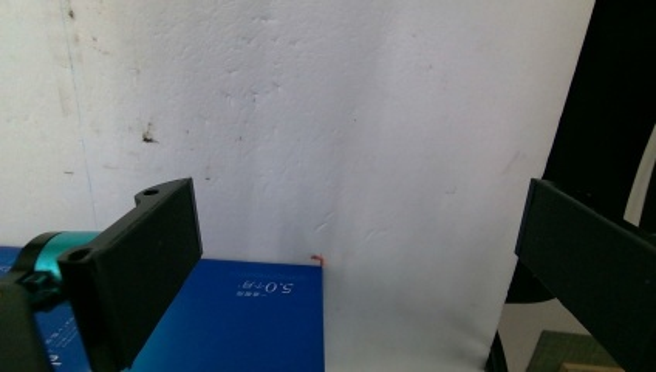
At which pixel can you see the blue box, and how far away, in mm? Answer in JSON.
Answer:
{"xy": [256, 318], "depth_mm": 183}

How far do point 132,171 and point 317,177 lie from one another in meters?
0.119

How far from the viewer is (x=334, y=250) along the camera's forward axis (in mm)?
236

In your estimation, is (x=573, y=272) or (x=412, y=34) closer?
(x=573, y=272)

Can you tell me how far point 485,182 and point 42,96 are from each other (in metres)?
0.279

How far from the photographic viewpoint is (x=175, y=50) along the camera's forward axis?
0.627 feet

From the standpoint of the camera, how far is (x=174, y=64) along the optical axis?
194 mm

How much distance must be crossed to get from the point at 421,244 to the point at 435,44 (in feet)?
0.427

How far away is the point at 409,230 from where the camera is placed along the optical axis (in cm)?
23.2

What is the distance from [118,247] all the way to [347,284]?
19.9cm

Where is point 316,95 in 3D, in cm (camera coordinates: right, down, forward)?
(-0.7, -5.4, 20.2)

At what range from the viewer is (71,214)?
0.221 m

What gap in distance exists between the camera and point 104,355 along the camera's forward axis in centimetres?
6.3

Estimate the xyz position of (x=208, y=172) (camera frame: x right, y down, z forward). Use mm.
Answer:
(-77, -9, 216)

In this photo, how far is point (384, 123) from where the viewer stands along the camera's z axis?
20.8 centimetres

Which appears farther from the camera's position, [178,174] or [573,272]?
[178,174]

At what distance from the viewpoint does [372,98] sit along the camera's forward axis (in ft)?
0.667

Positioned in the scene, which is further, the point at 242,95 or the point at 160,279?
the point at 242,95
